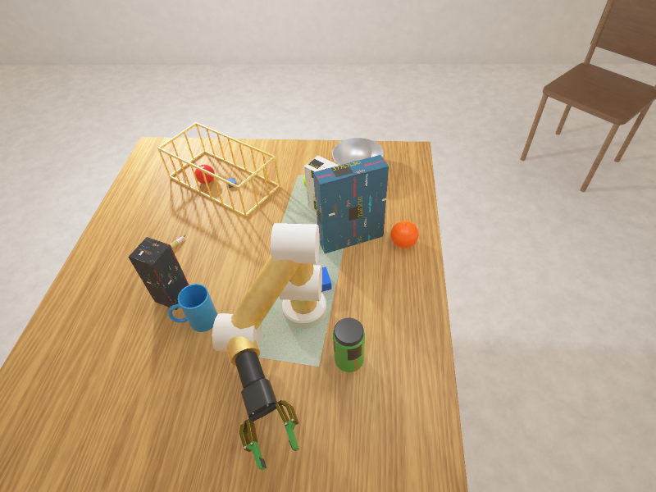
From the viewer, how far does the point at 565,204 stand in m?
2.41

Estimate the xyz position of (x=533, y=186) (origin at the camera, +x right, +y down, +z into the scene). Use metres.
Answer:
(1.159, -0.336, 2.517)

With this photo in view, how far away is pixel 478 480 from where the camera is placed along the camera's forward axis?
5.076 feet

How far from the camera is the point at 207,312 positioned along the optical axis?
3.657 ft

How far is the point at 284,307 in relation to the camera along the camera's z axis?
1.15 metres

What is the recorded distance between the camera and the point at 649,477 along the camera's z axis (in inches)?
60.29

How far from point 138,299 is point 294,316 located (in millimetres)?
452

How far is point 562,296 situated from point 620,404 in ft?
1.65

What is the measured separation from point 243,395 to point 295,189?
755 mm

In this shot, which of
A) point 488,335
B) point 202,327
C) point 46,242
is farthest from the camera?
point 46,242

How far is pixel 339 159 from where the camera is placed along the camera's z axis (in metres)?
1.56

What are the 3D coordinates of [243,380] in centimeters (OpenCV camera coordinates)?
(-18.3, 29.0, 96.4)

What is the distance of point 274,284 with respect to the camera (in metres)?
0.99

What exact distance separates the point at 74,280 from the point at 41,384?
31.6 centimetres

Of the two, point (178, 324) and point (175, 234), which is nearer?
point (178, 324)

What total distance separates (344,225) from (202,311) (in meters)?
0.44

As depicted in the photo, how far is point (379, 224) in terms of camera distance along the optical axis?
1298mm

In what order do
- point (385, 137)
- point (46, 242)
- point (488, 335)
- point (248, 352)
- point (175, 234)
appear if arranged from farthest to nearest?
point (385, 137), point (46, 242), point (488, 335), point (175, 234), point (248, 352)

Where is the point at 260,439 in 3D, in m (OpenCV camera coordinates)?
(-0.147, 0.421, 0.972)

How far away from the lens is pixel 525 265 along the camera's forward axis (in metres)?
2.15

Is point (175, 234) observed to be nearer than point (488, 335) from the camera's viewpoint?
Yes

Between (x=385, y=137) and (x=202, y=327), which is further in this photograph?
(x=385, y=137)

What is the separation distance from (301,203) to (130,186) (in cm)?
61.0
